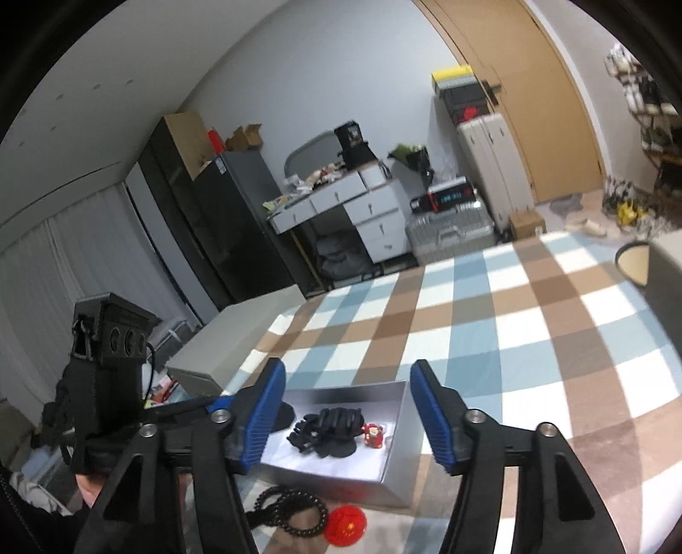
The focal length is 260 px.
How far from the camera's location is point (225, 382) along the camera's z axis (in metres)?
0.490

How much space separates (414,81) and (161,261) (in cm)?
335.2

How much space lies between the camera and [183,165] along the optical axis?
1.922 meters

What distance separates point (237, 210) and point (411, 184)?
1397 millimetres

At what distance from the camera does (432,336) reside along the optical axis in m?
0.346

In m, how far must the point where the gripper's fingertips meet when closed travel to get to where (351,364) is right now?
0.257

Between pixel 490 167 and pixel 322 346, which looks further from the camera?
pixel 490 167

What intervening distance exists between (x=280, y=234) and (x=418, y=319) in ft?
6.176

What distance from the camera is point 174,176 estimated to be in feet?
6.637

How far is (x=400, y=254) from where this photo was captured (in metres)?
1.742

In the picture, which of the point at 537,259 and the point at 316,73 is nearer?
the point at 537,259

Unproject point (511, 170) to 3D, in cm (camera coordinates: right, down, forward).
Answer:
(92.2, -70.4, 115.3)

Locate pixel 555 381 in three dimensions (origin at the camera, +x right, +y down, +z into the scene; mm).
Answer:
(198, 83, 184)

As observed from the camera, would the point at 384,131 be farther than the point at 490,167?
Yes

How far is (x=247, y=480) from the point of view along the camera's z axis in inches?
9.69

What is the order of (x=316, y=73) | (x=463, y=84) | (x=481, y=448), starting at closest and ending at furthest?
(x=481, y=448), (x=463, y=84), (x=316, y=73)

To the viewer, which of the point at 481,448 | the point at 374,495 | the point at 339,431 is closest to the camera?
the point at 481,448

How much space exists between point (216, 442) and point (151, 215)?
348.1 cm

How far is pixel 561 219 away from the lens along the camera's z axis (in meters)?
1.220

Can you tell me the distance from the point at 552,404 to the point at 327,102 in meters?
2.281

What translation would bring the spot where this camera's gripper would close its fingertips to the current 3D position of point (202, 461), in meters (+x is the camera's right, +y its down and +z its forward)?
(-0.042, 0.010, -0.075)

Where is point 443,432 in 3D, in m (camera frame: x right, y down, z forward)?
(0.030, 0.043, 0.071)

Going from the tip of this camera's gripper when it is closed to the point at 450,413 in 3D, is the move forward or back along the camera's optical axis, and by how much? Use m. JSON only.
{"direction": "back", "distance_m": 0.053}

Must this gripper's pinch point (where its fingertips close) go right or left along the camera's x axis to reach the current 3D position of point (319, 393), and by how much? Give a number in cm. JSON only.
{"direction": "left", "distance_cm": 3.1}

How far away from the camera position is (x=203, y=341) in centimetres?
70.4

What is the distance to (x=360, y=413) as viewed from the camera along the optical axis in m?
0.237

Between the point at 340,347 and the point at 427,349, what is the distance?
0.523ft
